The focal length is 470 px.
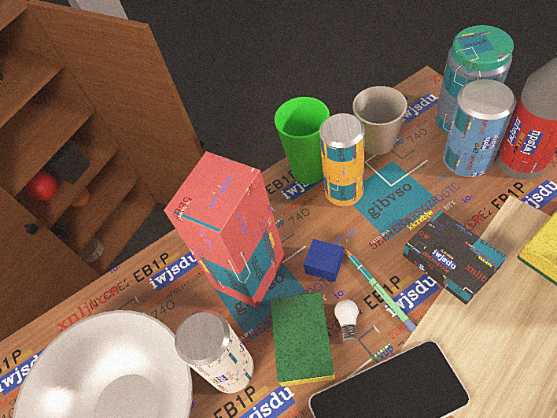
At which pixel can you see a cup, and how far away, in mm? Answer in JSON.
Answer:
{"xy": [306, 147], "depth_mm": 592}

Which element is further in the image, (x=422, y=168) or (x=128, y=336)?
(x=422, y=168)

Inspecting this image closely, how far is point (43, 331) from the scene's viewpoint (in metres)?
0.61

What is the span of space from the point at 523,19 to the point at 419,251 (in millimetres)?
1706

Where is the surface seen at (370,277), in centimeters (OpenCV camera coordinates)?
(11.3, 8.4, 57.8)

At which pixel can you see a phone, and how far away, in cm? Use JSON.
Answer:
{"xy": [390, 399], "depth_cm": 50.1}

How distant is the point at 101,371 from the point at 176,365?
0.10 m

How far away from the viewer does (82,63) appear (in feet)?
3.50

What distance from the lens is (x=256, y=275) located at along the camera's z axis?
1.776ft

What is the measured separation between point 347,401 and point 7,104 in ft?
3.17

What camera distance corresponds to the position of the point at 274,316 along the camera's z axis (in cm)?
54.7

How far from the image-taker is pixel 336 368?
534 millimetres

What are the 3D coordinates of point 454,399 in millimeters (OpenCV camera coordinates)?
(185, 200, 492)

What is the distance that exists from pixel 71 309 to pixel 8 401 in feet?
0.41

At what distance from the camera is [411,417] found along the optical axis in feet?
1.60

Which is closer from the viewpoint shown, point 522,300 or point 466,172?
point 522,300

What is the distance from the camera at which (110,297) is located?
2.038ft

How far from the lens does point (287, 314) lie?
0.55 metres

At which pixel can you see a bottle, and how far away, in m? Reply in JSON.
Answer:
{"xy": [545, 110], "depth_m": 0.526}

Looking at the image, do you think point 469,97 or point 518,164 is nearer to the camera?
point 469,97
